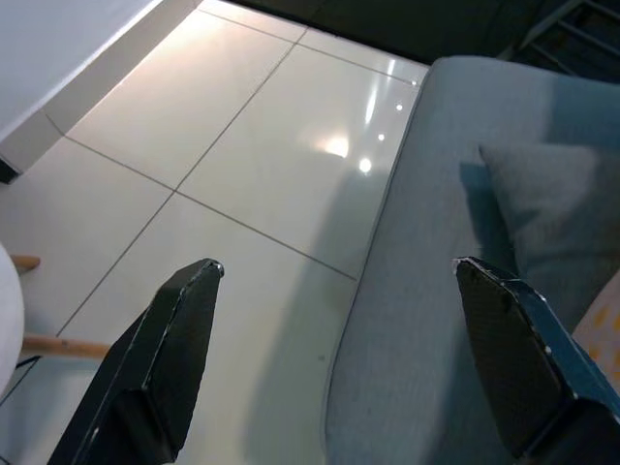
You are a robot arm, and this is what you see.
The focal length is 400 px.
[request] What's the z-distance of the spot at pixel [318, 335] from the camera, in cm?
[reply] 78.8 centimetres
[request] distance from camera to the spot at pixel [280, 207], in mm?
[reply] 909 millimetres
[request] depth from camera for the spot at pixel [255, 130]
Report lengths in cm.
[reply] 101.7 centimetres
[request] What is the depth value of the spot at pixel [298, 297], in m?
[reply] 0.819 metres
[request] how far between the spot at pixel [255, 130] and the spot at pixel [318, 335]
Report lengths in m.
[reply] 0.543 metres
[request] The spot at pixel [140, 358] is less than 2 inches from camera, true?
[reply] Nope
